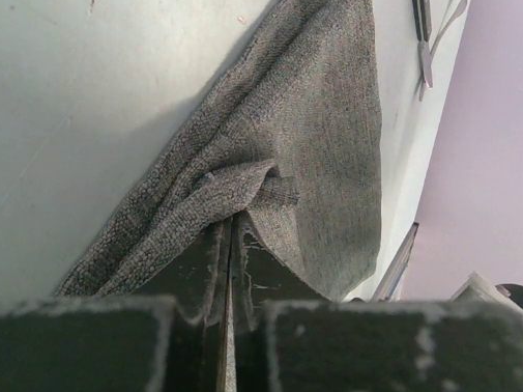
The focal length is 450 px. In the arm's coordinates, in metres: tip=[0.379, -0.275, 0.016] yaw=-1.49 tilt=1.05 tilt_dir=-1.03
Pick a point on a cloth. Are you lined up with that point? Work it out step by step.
Cloth: at (271, 154)
Going straight down, the gripper lands at: (210, 209)
Offset right in the picture ≈ 0.022 m
Offset up in the picture ≈ 0.014 m
Picture right, in the arm's axes = (cos(yaw), sin(yaw)) = (cos(-1.49), sin(-1.49)) = (0.081, -0.997)
Picture up, in the arm's axes = (-sin(yaw), cos(yaw)) = (0.997, 0.081)
Move = offset right · picture right + offset up · picture up = 0.022 · (0.081, -0.997) + 0.014 · (0.997, 0.081) = (0.016, -0.021) m
New position = tip + move = (0.379, -0.275) + (0.016, -0.021) = (0.395, -0.296) m
Distance to move = √(0.016² + (-0.021)²) = 0.026 m
Lined up (within 0.02 m)? 0.026 ≥ 0.02, so no
